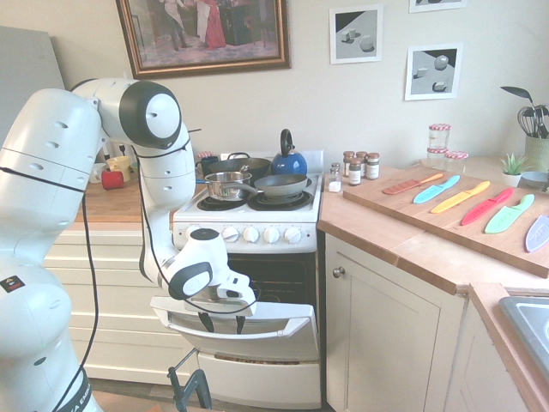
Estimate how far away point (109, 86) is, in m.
0.519
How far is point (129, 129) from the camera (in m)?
0.502
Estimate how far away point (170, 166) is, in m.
0.630
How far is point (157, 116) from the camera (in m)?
0.508
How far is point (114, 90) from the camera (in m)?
0.509
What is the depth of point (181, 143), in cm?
63.4
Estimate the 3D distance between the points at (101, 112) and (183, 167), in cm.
17.2
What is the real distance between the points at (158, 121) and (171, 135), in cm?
3.9
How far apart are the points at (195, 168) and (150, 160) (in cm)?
8.9
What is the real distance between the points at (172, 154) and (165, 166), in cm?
2.7
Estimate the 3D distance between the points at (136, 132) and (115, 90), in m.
0.073
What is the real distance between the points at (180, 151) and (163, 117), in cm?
12.3
